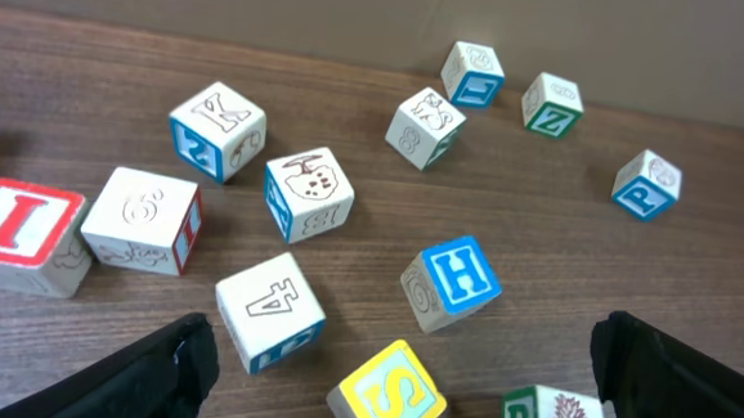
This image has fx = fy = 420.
> I need the image direction: is the white cube seen at column 272, row 313 up or down from the blue-marked cube seen at column 649, row 178 in this shot?
down
> Which horizontal direction in the frame leads the blue-marked cube seen at column 649, row 178 to the white cube seen at column 272, row 313?
left
> To get to the blue-marked cube seen at column 649, row 178, which way along the depth axis does the white cube seen at column 272, row 313 move, closer to the camera or farther from it?
farther
